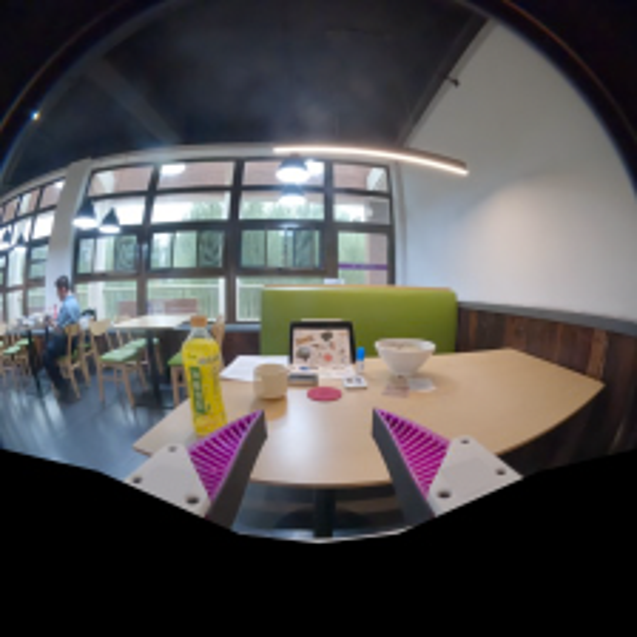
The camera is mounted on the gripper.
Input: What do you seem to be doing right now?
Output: Reaching toward items on a table
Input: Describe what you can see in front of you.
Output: A two-fingered gripper faces a table holding a yellow bottle, a cup, a bowl and a few other items, in a dining area with large windows and a seated person in the background.
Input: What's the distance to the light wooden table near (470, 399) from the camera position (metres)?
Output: 0.53
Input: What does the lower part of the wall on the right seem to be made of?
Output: It seems to be covered in dark wood panels.
